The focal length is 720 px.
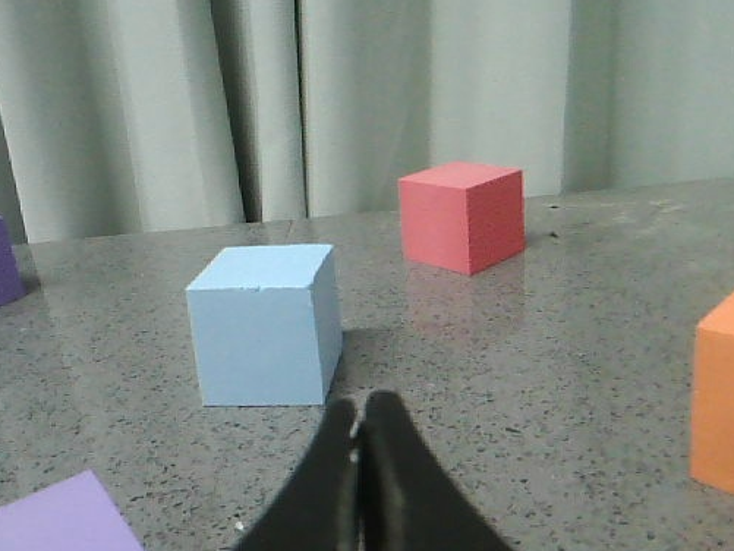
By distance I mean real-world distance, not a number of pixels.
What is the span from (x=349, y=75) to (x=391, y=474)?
55.2cm

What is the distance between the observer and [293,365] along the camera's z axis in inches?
13.19

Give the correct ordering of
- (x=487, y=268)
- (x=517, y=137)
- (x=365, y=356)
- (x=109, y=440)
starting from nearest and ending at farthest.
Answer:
(x=109, y=440), (x=365, y=356), (x=487, y=268), (x=517, y=137)

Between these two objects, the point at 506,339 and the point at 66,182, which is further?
the point at 66,182

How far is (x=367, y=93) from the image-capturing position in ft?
2.04

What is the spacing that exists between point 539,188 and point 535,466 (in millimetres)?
399

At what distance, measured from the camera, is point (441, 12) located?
0.61 meters

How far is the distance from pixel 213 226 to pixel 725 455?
0.48 m

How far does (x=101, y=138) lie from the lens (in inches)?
25.52

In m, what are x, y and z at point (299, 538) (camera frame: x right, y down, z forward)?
(-0.007, 0.027, 0.076)

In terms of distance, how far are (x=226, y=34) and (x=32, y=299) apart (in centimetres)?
27.1

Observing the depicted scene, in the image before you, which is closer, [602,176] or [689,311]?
[689,311]

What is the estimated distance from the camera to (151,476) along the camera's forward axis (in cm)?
30.0

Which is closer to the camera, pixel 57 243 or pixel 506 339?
pixel 506 339

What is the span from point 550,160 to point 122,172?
15.14 inches

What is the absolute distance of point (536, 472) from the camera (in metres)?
0.28

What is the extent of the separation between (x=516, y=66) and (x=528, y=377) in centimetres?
35.0

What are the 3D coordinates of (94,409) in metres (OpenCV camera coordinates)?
(-0.133, 0.065, 0.356)

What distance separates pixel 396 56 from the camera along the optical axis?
0.62m

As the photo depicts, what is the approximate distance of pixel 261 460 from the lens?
0.999 feet

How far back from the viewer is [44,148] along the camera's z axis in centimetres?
62.4

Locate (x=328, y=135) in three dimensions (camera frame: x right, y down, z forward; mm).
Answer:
(-33, -121, 621)

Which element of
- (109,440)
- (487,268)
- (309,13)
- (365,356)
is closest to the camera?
(109,440)
